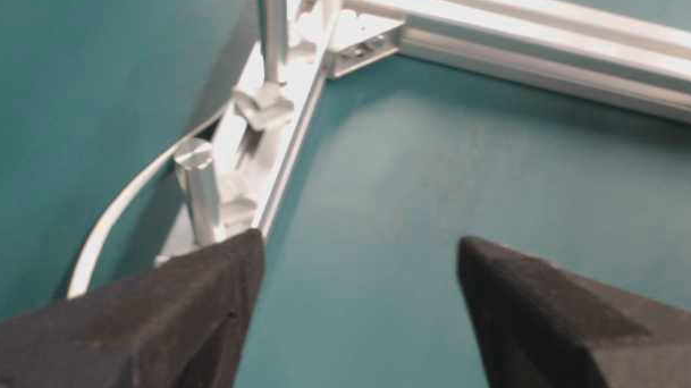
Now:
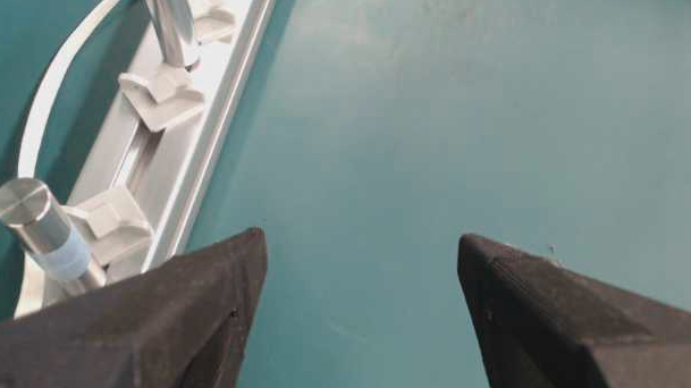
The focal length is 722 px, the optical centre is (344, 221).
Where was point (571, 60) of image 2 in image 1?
[553, 231]
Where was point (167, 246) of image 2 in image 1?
out of view
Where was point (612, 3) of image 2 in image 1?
[589, 178]
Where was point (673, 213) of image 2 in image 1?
hidden
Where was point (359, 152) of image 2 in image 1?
[363, 316]
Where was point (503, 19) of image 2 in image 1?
[492, 192]
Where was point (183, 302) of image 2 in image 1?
on the gripper
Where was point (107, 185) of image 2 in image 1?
hidden
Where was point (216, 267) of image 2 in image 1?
on the gripper
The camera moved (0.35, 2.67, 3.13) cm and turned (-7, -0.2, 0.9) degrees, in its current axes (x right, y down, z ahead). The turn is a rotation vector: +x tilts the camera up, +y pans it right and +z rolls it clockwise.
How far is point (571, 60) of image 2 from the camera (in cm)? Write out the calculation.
In image 1: (553, 231)
Lens distortion: small
Corrected for the turn = (553, 231) rotated by (7, 0.2, -0.9) degrees = (556, 139)
Disparity in y = 139 - 60 = 79 px
Pixels from centre = 139 - 221 = -82 px
Depth = (focal length * move down - pixels from centre * move ahead) / disparity = (722 * 2.67 - (-82) * 3.13) / 79 = (1927.74 - (-256.66)) / 79 = 2184.4 / 79 = 27.7 cm
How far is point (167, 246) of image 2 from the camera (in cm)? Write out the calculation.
In image 1: out of view, so can't triangulate
Depth ≈ 21.2 cm
